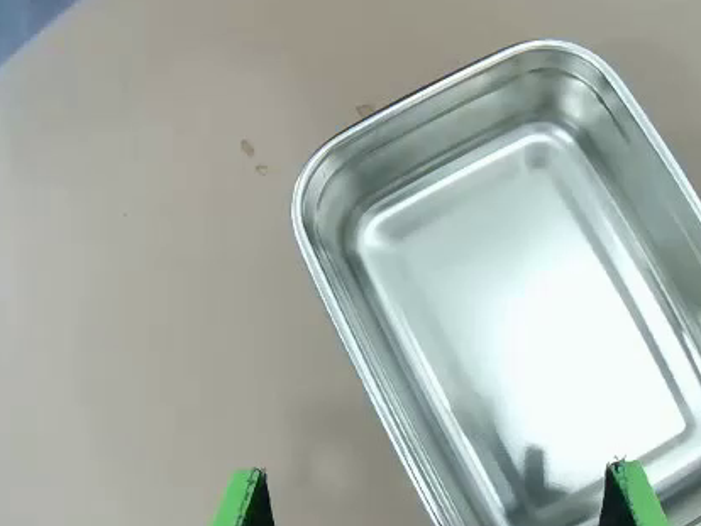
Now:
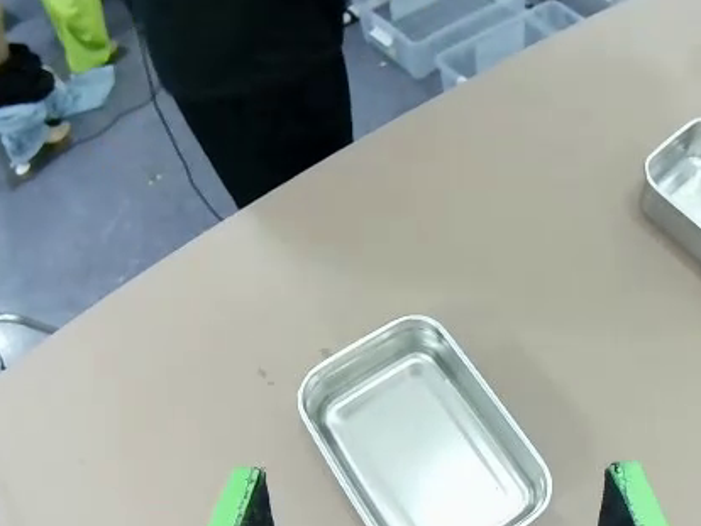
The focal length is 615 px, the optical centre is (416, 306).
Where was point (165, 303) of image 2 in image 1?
[108, 39]
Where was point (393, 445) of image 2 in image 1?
[484, 299]
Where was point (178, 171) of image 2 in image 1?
out of view
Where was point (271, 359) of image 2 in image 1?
[267, 122]
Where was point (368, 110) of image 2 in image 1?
out of view
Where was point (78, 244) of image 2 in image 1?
hidden
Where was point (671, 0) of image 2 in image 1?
out of view
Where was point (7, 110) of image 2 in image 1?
out of view
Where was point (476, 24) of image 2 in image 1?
out of view
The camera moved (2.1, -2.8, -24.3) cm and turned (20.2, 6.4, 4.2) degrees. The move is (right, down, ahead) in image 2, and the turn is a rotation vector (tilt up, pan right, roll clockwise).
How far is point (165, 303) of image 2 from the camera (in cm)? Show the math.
Match in image 1: (108, 39)
Lens distortion: too large to triangulate
Estimated depth ≈ 55.2 cm
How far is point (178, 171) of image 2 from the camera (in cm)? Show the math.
Match in image 1: out of view, so can't triangulate
Estimated depth ≈ 173.8 cm
